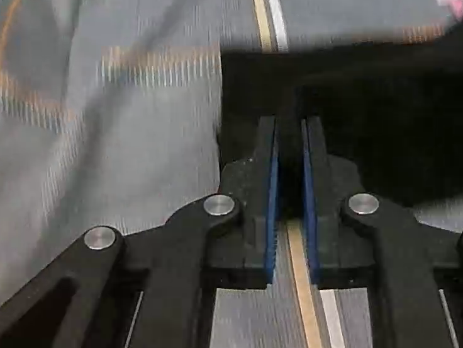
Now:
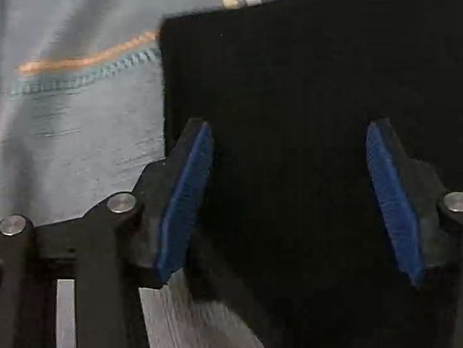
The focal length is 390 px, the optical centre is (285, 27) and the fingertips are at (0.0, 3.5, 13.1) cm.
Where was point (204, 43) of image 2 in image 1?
[255, 74]
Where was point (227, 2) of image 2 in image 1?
[264, 48]
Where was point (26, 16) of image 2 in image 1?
[95, 25]
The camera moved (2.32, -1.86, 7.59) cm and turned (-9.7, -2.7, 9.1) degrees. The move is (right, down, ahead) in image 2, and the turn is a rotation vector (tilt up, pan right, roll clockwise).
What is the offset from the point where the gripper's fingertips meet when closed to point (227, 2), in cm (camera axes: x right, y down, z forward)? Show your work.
Same point in image 1: (264, 48)
Lens distortion: small
Without the rotation = (264, 48) rotated by (9.7, 2.7, -9.1) degrees = (281, -16)
Parallax in x = 281 − 227 = 54 px
Pixels from centre = 281 − 285 = -4 px
Depth = (focal length × move right − pixels from centre × move ahead) / parallax = (390 × 2.32 − (-4) × 7.59) / 54 = (904.8 − (-30.36)) / 54 = 935.16 / 54 = 17.3 cm
Right of the camera = (x − centre x) × depth / focal length = (227 − 285) × 17.3 / 390 = -2.6 cm
Down from the camera = (y − centre y) × depth / focal length = (2 − 27) × 17.3 / 390 = -1.1 cm
From the fingertips = (right, down, depth) − fingertips = (-2.6, -1.1, 17.3) − (0.0, 3.5, 13.1) = (-2.6, -4.6, 4.2) cm
Is that point where the fingertips would close? no
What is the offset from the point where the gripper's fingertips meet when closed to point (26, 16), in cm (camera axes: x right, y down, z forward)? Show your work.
Same point in image 1: (95, 25)
Lens distortion: too large to triangulate
Depth ≈ 18.6 cm
Right of the camera ≈ -14.7 cm
Down from the camera ≈ -0.7 cm
From the fingertips = (right, down, depth) − fingertips = (-14.7, -0.7, 18.6) − (0.0, 3.5, 13.1) = (-14.7, -4.2, 5.5) cm
Is that point where the fingertips would close? no
